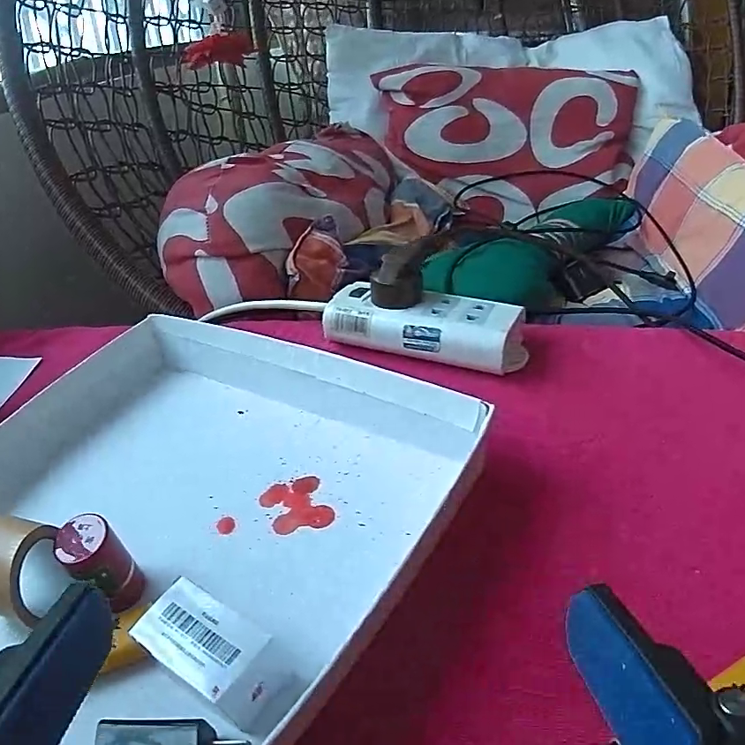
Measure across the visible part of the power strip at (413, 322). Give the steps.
Actual span ~ 12.8 cm
Endpoints: (325, 307), (522, 342)
Apparent span = sqrt((522 - 325)**2 + (342 - 307)**2) = 200 px
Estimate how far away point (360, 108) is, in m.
0.69
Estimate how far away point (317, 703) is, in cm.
16.9
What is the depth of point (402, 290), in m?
0.33
